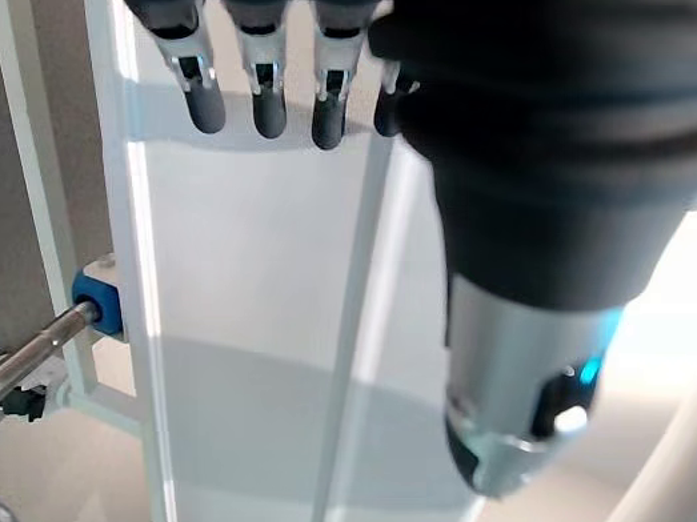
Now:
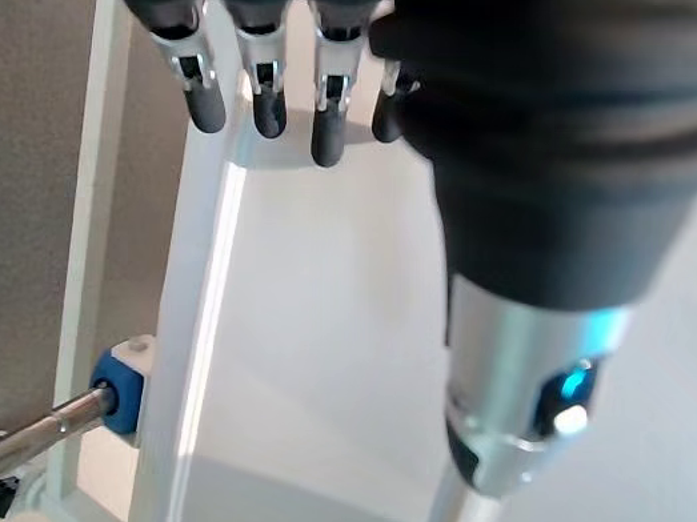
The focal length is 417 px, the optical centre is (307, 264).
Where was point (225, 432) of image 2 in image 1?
[195, 314]
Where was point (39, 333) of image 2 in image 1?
[23, 265]
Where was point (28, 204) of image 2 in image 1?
out of view
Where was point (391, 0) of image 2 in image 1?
on the gripper
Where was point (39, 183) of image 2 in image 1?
out of view
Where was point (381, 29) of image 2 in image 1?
on the gripper
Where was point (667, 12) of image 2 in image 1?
on the gripper
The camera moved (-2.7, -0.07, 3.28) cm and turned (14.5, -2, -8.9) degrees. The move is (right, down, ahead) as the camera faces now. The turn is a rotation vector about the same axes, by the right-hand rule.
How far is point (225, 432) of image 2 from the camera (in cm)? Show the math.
Match in image 1: (195, 314)
Lens distortion: small
With the camera's turn undone = (195, 314) rotated by (-14.5, 2, 8.9) degrees = (189, 407)
Parallax in x = 189 - 225 = -36 px
Pixels from centre = 189 - 307 = -118 px
Depth = (focal length × move right - pixels from centre × move ahead) / parallax = (417 × (-2.7) - (-118) × 3.28) / (-36) = (-1125.9 - (-387.04)) / (-36) = -738.86 / (-36) = 20.5 cm
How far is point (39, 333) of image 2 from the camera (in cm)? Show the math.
Match in image 1: (23, 265)
Lens distortion: small
With the camera's turn undone = (23, 265) rotated by (-14.5, 2, 8.9) degrees = (34, 328)
Parallax in x = 34 - 39 = -5 px, too small to triangulate
Estimated depth ≈ 48.2 cm
